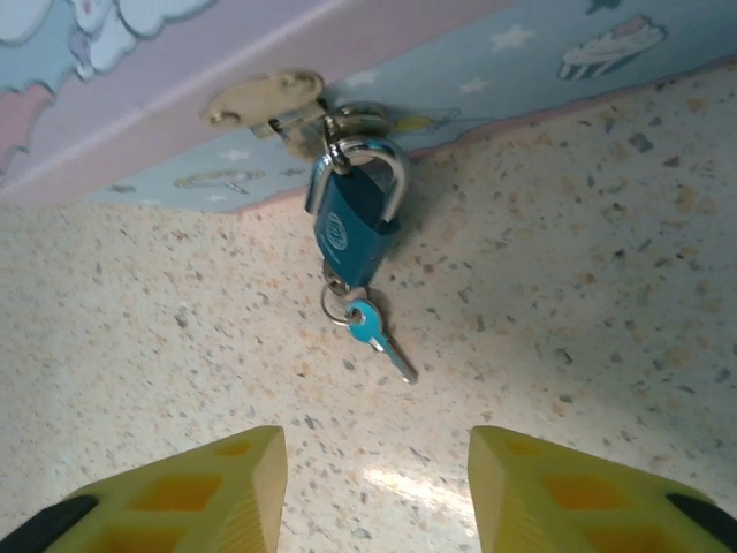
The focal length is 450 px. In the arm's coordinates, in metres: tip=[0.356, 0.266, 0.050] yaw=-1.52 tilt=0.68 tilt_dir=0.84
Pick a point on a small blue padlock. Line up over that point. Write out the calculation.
Small blue padlock: pixel (357, 221)
Where the gripper would land: (445, 404)
Offset right in the picture ~ -0.011 m
Offset up in the picture ~ 0.049 m
Picture right, in the arm's axes = (cos(yaw), sin(yaw)) = (cos(-1.52), sin(-1.52)) = (0.051, -0.999)
Picture up, in the arm's axes = (-sin(yaw), cos(yaw)) = (0.999, 0.051)
Move = offset right * picture right + offset up * picture up = -0.011 * (0.051, -0.999) + 0.049 * (0.999, 0.051) = (0.048, 0.013) m
Goal = tip + move = (0.356, 0.266) + (0.048, 0.013) = (0.404, 0.279) m
Length of the move = sqrt(0.048**2 + 0.013**2) = 0.050 m
Lined up to begin with (within 0.02 m)? 0.050 >= 0.02, so no
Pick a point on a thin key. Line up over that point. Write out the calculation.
Thin key: pixel (366, 328)
Where the gripper would land: (445, 404)
Offset right in the picture ~ -0.023 m
Offset up in the picture ~ 0.021 m
Picture right, in the arm's axes = (cos(yaw), sin(yaw)) = (cos(-1.52), sin(-1.52)) = (0.051, -0.999)
Picture up, in the arm's axes = (-sin(yaw), cos(yaw)) = (0.999, 0.051)
Move = offset right * picture right + offset up * picture up = -0.023 * (0.051, -0.999) + 0.021 * (0.999, 0.051) = (0.020, 0.024) m
Goal = tip + move = (0.356, 0.266) + (0.020, 0.024) = (0.376, 0.290) m
Length of the move = sqrt(0.020**2 + 0.024**2) = 0.031 m
Lined up to begin with (within 0.02 m)? 0.031 >= 0.02, so no
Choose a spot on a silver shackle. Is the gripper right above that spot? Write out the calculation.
Silver shackle: pixel (349, 149)
Where the gripper would land: (445, 404)
Offset right in the picture ~ -0.005 m
Offset up in the picture ~ 0.062 m
Picture right, in the arm's axes = (cos(yaw), sin(yaw)) = (cos(-1.52), sin(-1.52)) = (0.051, -0.999)
Picture up, in the arm's axes = (-sin(yaw), cos(yaw)) = (0.999, 0.051)
Move = offset right * picture right + offset up * picture up = -0.005 * (0.051, -0.999) + 0.062 * (0.999, 0.051) = (0.062, 0.008) m
Goal = tip + move = (0.356, 0.266) + (0.062, 0.008) = (0.418, 0.274) m
Length of the move = sqrt(0.062**2 + 0.008**2) = 0.063 m
Lined up (within 0.02 m)? 0.063 >= 0.02, so no
